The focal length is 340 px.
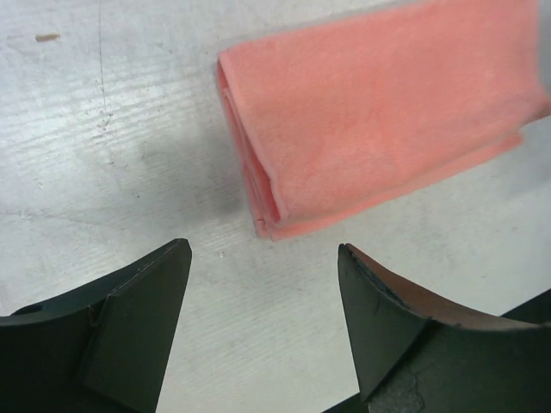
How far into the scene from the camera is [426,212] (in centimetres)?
30.2

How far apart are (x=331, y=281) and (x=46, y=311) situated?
9.38 inches

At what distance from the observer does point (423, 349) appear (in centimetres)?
6.4

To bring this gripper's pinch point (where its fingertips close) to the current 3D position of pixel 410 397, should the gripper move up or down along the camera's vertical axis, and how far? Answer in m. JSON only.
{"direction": "down", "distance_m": 0.023}

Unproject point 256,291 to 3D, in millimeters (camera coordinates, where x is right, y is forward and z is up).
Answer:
(-14, 265, -63)

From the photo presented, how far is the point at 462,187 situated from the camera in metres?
0.31

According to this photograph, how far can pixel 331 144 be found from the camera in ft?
0.80

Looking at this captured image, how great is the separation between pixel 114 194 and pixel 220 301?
0.11m

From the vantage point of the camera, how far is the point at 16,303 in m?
0.21

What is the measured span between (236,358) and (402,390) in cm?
22.1

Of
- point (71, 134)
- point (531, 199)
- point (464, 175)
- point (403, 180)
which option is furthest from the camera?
point (531, 199)

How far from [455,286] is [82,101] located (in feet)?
1.16

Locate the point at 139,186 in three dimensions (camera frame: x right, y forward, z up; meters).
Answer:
(-0.089, 0.223, 0.016)

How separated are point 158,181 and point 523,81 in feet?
1.00

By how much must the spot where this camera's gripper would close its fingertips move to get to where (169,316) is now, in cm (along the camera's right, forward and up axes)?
(-3.4, -2.5, -2.2)

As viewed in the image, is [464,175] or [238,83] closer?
[238,83]

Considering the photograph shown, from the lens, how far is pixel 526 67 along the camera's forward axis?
28.1cm

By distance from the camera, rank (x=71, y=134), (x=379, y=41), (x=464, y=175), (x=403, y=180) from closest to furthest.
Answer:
(x=71, y=134) → (x=379, y=41) → (x=403, y=180) → (x=464, y=175)

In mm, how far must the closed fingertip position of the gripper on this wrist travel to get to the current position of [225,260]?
109

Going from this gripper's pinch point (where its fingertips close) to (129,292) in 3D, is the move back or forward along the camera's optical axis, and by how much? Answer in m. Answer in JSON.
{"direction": "back", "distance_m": 0.059}

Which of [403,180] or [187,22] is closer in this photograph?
[187,22]

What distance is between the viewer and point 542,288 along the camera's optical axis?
1.231ft

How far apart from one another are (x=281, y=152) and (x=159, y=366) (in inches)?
6.14

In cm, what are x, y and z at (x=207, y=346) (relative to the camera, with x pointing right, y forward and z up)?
(-5.1, 26.2, -10.6)

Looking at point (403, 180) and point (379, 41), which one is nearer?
point (379, 41)

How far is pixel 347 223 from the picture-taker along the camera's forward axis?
27.9 cm

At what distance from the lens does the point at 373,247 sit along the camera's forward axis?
0.29 metres
